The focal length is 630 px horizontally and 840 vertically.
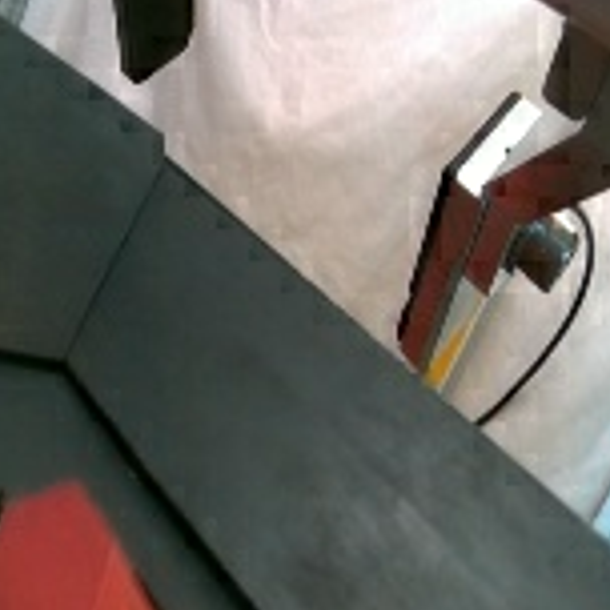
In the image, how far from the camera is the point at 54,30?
0.906 m

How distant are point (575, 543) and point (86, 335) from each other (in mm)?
384

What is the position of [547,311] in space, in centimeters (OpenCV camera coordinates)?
(21.4, 0.4, 58.3)

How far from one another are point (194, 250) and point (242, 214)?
12.7 centimetres

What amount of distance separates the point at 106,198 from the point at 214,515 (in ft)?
0.833

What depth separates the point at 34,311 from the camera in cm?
46.9

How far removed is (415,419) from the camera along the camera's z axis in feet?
1.610

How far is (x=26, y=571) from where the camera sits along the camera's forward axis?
0.132 metres

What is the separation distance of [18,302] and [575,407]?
18.16 inches

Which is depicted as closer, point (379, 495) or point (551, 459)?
point (379, 495)

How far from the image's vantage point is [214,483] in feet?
1.456

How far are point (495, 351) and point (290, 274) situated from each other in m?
0.196

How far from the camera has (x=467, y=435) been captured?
488mm

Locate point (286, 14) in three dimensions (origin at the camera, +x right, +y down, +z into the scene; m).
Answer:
(-0.021, -0.243, 0.699)

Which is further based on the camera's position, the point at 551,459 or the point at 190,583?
the point at 551,459

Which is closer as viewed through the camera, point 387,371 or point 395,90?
point 387,371

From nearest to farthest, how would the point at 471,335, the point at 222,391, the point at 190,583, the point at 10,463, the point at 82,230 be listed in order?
the point at 10,463
the point at 190,583
the point at 222,391
the point at 82,230
the point at 471,335

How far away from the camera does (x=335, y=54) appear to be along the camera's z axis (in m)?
0.672

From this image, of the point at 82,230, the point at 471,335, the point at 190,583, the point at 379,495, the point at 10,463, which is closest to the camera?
the point at 10,463

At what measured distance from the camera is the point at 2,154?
0.456 meters

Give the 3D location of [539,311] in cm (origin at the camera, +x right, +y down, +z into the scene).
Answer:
(20.8, 0.4, 58.6)

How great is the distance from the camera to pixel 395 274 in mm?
633

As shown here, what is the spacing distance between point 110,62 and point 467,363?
573mm
